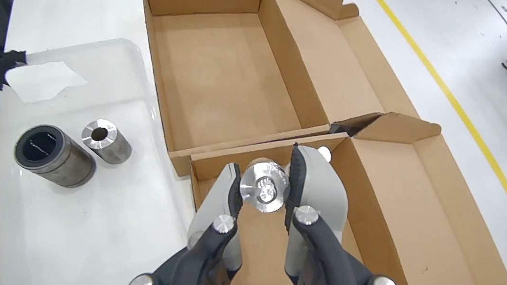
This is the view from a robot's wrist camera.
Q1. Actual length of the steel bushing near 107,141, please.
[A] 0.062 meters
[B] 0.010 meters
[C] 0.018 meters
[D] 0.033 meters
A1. A

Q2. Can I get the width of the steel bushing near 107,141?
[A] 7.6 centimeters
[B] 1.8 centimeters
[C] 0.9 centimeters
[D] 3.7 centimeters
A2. D

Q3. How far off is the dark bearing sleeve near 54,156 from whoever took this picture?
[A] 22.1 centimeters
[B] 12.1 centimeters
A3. A

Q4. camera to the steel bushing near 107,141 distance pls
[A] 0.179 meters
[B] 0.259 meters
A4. B

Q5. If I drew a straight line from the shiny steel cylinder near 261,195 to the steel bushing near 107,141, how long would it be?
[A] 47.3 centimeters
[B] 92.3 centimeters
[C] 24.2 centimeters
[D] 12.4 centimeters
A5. C

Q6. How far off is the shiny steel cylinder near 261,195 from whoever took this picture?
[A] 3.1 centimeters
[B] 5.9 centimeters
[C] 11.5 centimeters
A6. C

